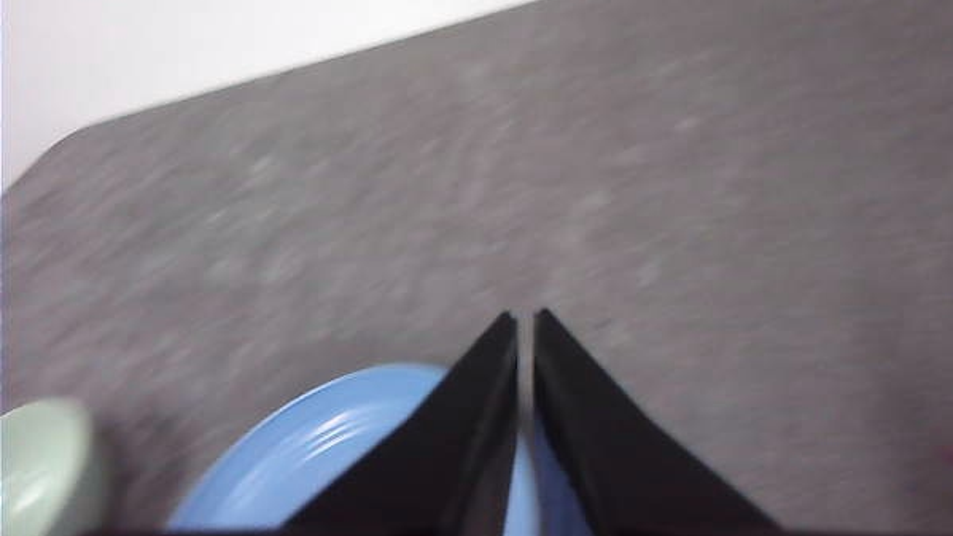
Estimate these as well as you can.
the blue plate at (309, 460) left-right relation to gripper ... Left.
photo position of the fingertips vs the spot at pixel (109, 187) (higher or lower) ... Lower.
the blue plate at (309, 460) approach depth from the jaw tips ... 195 mm.
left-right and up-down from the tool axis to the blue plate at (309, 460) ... Left: 113 mm / down: 213 mm.
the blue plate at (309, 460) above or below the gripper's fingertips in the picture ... Below.
